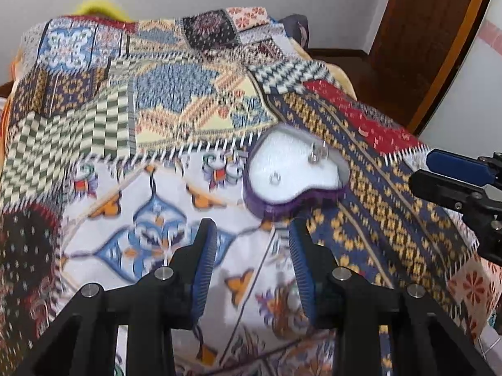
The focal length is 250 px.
Q: Does the purple heart-shaped box @ [286, 145] surpass 5.4 centimetres in width?
(A) Yes
(B) No
A: A
Q: Along the viewing direction, how far away is the patchwork bedspread @ [131, 126]?
(A) 15.8 centimetres
(B) 26.9 centimetres
(C) 45.7 centimetres
A: B
Q: How far from the camera would you say the purple heart-shaped box @ [286, 145] is?
(A) 25.9 centimetres
(B) 18.1 centimetres
A: A
